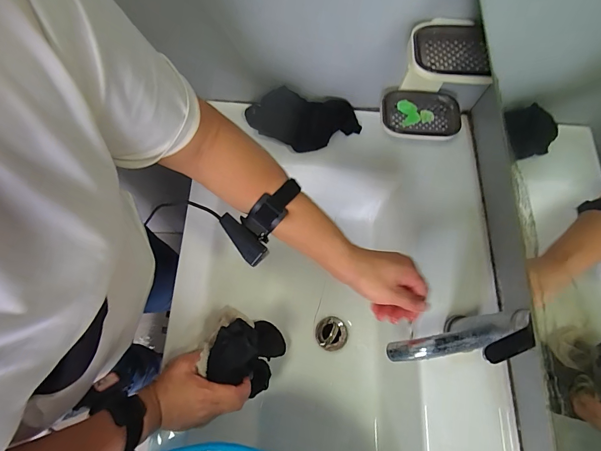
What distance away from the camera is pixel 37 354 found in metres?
0.232

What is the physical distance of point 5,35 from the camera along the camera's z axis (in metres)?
0.171

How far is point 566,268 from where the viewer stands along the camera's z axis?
0.421 meters

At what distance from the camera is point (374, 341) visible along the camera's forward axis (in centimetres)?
63.7

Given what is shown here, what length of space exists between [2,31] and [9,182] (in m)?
0.075

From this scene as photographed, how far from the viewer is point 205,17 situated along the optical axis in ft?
1.652

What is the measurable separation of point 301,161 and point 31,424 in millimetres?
490

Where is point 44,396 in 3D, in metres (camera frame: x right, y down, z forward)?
(-0.242, 0.162, 0.328)

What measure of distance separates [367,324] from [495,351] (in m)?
0.331

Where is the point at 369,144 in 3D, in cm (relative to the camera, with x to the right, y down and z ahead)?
(12.6, -14.8, 63.5)

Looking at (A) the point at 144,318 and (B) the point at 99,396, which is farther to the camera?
(A) the point at 144,318

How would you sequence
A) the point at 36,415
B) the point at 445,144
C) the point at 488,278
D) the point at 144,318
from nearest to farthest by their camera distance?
the point at 36,415 → the point at 488,278 → the point at 445,144 → the point at 144,318

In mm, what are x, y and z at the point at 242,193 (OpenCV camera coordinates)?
(-67, -37, 399)

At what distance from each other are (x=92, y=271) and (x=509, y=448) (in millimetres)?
558

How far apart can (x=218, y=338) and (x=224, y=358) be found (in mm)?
28

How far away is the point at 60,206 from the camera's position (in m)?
0.221

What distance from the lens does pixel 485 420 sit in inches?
19.20

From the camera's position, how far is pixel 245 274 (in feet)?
2.249

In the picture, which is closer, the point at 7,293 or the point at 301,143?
the point at 7,293

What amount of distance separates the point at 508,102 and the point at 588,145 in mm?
152

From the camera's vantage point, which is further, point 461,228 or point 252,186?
point 461,228

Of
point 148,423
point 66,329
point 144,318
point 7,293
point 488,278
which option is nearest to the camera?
point 7,293

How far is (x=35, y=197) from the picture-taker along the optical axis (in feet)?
0.670
